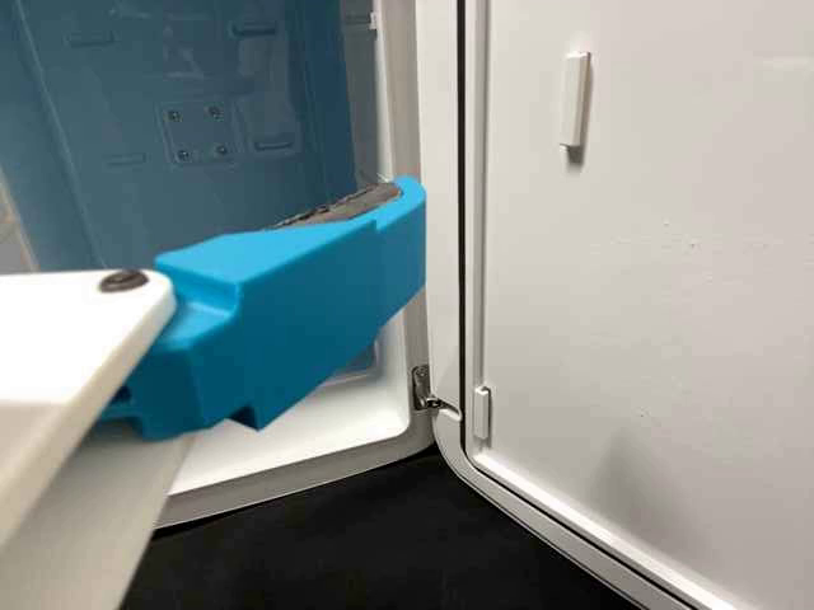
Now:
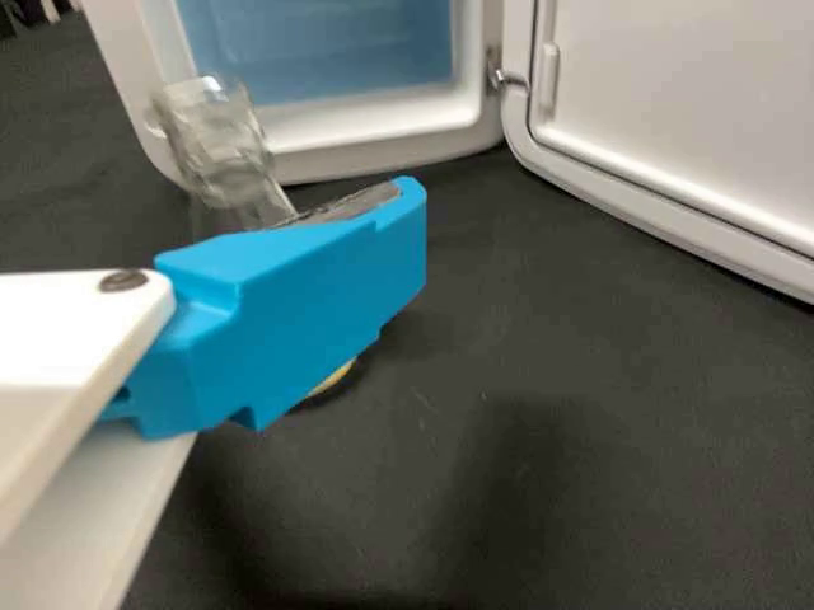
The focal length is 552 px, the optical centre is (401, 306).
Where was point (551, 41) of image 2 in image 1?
[481, 381]
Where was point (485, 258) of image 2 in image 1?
out of view
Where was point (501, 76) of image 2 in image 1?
[430, 398]
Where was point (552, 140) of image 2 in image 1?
[489, 468]
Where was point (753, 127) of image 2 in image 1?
[717, 529]
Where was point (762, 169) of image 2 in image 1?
[734, 572]
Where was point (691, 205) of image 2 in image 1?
[658, 583]
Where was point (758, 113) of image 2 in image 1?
[721, 518]
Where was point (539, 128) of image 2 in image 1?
[476, 454]
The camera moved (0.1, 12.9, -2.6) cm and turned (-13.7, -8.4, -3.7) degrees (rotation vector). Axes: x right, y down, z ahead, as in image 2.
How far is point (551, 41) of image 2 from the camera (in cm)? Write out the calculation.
Match in image 1: (481, 381)
Lens distortion: small
With the camera's turn undone = (481, 381) rotated by (13.7, 8.4, 3.7) degrees = (565, 256)
Parallax in y = 256 - 41 = 215 px
Pixels from centre = 256 - 306 = -50 px
Depth = (focal length * move down - pixels from centre * move ahead) / parallax = (552 * 12.9 - (-50) * (-2.6)) / 215 = (7120.8 - 130) / 215 = 6990.8 / 215 = 32.5 cm
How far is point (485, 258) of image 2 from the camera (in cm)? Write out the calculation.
Match in image 1: out of view, so can't triangulate
Depth ≈ 33.2 cm
